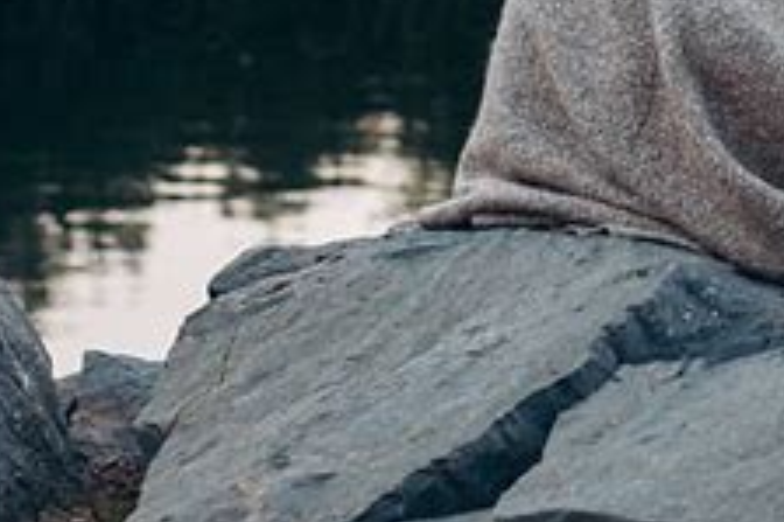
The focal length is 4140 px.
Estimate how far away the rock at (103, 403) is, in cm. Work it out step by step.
Edges: (108, 351), (108, 470)
True span ≈ 25.9 cm
Span in the image = 470 − 351 = 119 px
Depth = focal length × true span / span in the image = 4140 × 25.9 / 119 = 901.1 cm
